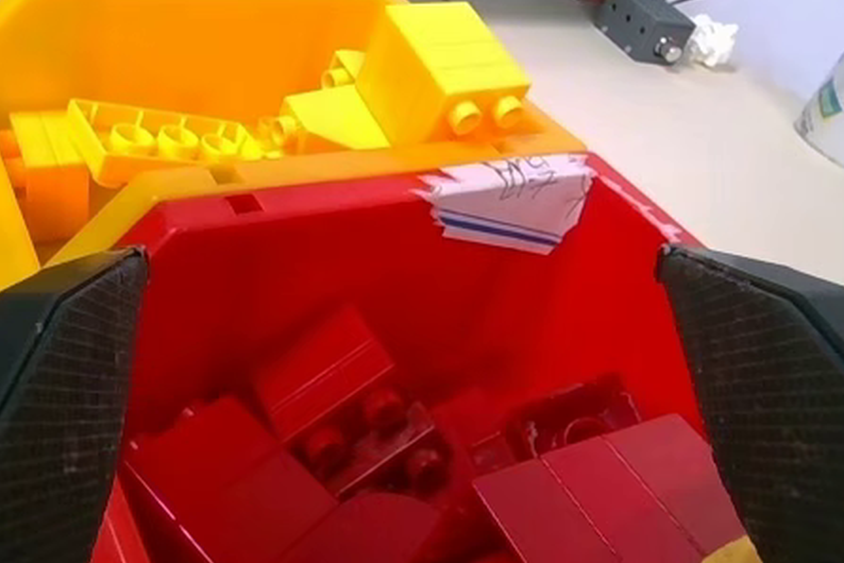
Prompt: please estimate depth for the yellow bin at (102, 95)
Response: Roughly 24.5 centimetres.

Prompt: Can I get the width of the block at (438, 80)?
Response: Somewhere near 4.8 centimetres.

